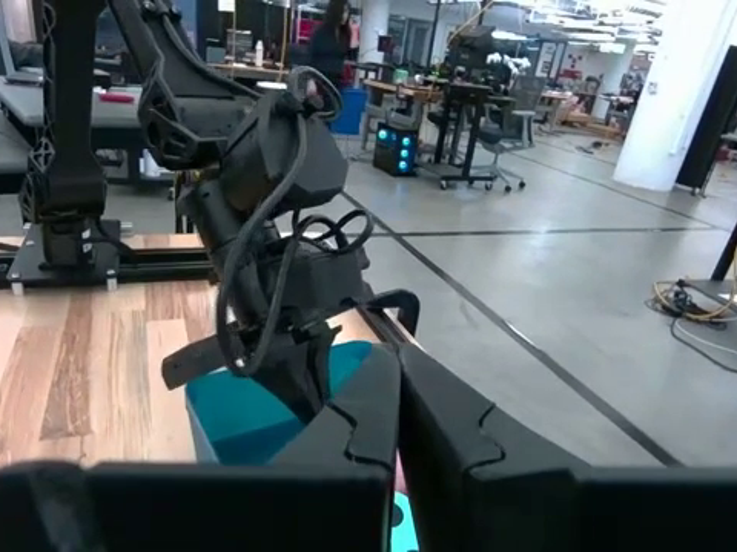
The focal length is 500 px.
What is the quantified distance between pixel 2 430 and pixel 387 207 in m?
3.656

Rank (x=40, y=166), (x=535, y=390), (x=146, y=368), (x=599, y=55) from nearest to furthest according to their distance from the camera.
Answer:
(x=146, y=368) < (x=40, y=166) < (x=535, y=390) < (x=599, y=55)

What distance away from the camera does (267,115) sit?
313 millimetres

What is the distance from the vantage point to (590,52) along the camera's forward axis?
558.7 cm

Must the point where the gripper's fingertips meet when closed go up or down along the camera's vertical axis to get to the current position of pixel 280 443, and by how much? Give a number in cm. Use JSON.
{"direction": "down", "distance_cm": 13.0}

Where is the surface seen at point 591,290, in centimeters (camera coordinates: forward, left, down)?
(303.8, -133.6, 8.7)

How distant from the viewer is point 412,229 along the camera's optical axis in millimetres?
3590

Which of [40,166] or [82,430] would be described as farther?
[40,166]

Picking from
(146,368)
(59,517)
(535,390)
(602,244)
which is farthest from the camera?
(602,244)

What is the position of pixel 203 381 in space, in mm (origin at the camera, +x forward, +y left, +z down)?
(401, 135, 86)

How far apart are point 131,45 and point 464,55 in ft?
14.754

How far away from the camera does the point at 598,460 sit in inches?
67.12

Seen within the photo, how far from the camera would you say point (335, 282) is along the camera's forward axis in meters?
0.340

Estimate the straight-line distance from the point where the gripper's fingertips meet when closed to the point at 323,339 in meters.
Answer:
0.271

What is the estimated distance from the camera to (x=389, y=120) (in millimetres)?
4850

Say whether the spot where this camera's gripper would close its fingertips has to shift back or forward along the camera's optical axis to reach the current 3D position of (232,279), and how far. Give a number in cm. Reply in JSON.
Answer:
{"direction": "forward", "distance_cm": 22.9}

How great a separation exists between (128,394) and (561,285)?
115.22 inches

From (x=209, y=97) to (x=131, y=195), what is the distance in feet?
10.590

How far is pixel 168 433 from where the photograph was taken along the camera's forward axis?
0.428 metres

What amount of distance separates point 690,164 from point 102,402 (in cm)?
627.6

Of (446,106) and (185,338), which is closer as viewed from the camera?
(185,338)

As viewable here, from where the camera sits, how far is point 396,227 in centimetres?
357.7

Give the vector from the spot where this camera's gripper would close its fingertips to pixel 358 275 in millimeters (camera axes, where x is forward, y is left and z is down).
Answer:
(244, 13, -19)

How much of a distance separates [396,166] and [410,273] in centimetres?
223.4

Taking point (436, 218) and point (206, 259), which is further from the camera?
point (436, 218)

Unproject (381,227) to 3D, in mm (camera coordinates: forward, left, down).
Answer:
(3541, -88, -342)

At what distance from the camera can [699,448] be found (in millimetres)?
1848
